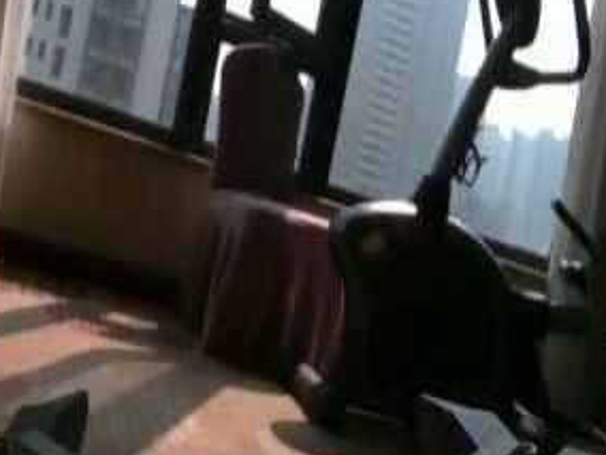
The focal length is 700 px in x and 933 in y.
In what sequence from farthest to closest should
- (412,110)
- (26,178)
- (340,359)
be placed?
(412,110)
(26,178)
(340,359)

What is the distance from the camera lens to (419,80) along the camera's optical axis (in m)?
3.276

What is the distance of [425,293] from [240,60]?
3.457 ft

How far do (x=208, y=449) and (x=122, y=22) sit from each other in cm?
168.7

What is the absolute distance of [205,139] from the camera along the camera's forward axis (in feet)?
9.685

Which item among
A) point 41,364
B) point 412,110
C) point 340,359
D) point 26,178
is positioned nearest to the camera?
point 41,364

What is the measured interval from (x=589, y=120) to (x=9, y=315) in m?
2.699

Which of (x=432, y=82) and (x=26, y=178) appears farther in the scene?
(x=432, y=82)

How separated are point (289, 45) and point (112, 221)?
96.4 cm

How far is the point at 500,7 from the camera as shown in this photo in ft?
7.970

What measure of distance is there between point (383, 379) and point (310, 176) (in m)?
1.050

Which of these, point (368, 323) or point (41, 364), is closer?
point (41, 364)

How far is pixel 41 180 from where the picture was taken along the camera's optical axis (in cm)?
261.5

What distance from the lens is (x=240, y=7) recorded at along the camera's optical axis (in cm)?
297.7

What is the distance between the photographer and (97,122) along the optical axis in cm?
267.8

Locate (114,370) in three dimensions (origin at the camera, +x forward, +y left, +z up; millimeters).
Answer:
(1854, 518, -292)

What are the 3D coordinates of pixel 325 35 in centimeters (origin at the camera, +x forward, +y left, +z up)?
(310.0, -9.1, 64.7)

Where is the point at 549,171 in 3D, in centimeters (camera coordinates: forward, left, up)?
(351.1, -117.7, 20.9)

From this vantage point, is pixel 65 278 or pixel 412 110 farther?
pixel 412 110

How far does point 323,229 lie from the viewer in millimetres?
2478

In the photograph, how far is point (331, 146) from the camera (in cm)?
313.8

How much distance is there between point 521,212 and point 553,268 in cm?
24.2

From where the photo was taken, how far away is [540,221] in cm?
353.3
